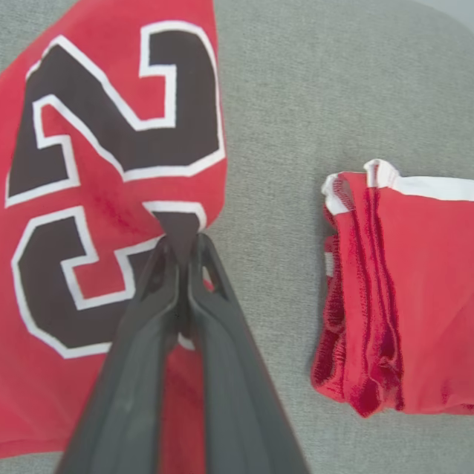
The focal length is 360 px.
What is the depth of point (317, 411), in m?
0.24
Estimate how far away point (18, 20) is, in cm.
23.3
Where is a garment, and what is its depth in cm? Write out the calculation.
Location: (411, 346)
Edges: (405, 178), (410, 412)
Size in pixels = sqrt((410 - 405)^2 + (412 - 178)^2) = 234 px
Real size ≈ 14.8 cm
Depth = focal length * real size / size in pixels = 360 * 14.8 / 234 = 22.8 cm
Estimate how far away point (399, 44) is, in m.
0.31
